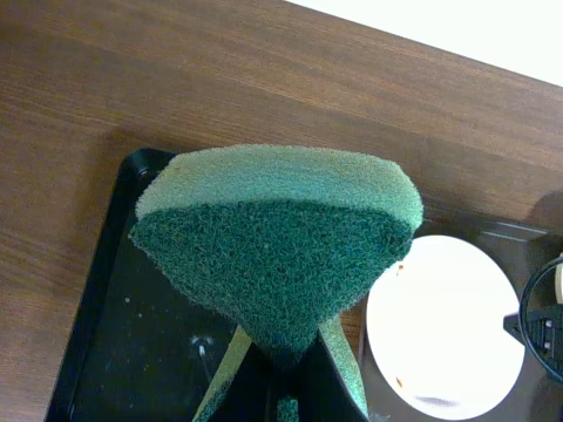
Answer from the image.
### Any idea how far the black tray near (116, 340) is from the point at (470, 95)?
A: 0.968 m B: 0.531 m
B

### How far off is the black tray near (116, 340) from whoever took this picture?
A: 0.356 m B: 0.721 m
A

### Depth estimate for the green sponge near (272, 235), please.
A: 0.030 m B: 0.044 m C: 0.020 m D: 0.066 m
D

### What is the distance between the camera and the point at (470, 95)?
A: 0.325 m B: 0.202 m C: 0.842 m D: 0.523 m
D

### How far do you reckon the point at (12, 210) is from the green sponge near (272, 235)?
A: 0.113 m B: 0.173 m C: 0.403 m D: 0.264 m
C

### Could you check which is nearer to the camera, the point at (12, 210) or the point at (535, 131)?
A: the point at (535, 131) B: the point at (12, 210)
B

